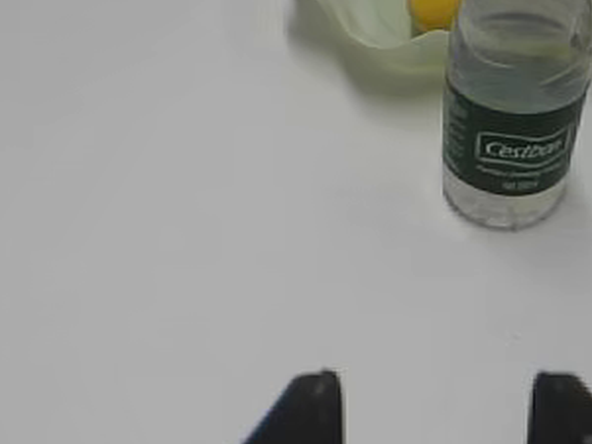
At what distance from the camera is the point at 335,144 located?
0.502 meters

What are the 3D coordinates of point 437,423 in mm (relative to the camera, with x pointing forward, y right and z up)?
(393, 58, -82)

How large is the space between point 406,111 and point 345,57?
0.181 feet

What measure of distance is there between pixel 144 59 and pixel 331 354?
0.733ft

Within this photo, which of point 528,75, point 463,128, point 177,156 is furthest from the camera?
point 177,156

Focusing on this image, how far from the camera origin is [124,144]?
1.669 feet

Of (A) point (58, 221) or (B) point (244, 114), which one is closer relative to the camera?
(A) point (58, 221)

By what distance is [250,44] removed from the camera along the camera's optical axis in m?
0.558

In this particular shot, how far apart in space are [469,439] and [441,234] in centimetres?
10.8

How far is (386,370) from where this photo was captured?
1.349 feet

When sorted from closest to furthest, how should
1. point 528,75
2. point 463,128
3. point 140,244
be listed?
point 528,75, point 463,128, point 140,244

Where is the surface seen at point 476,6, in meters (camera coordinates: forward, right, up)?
(0.383, 0.073, 0.087)

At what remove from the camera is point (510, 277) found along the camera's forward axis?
0.440 metres

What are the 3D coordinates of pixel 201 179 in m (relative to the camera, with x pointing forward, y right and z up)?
(0.490, -0.046, 0.021)

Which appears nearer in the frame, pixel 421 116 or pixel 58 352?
pixel 58 352

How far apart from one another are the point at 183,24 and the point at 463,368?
277 mm

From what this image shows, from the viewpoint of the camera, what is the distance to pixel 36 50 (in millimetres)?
561

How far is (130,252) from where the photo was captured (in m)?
0.461

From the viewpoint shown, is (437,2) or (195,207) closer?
(195,207)

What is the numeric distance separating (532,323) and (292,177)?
0.466 ft

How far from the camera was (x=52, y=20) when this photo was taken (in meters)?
0.578

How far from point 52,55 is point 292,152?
0.155 metres

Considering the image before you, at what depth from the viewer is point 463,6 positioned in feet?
1.284
